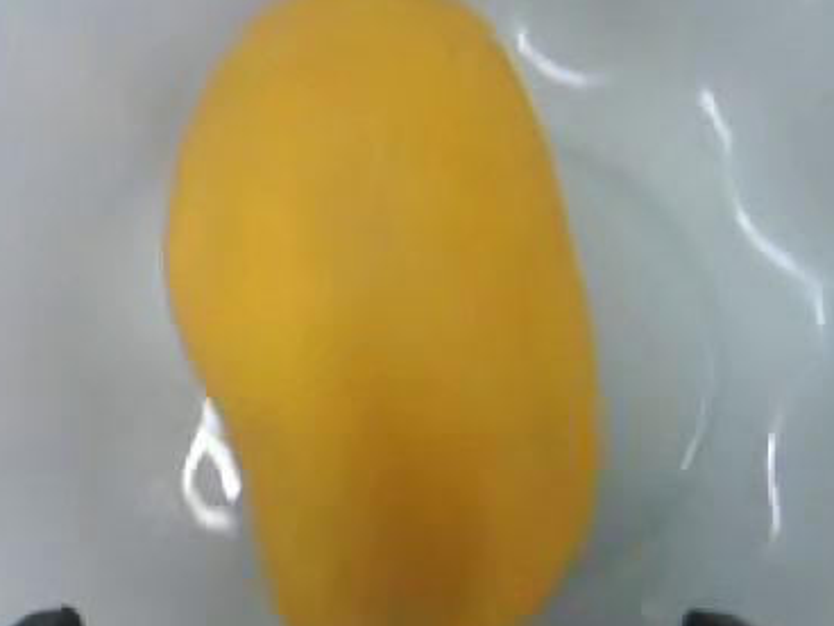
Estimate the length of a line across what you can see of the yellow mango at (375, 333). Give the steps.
True span ~ 5.6 cm
Opposite edges: (208, 392), (576, 264)
Span in pixels = sqrt((576 - 208)**2 + (392 - 264)**2) = 390 px
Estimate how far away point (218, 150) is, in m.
0.15
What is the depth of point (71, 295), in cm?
18.3
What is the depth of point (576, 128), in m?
0.19
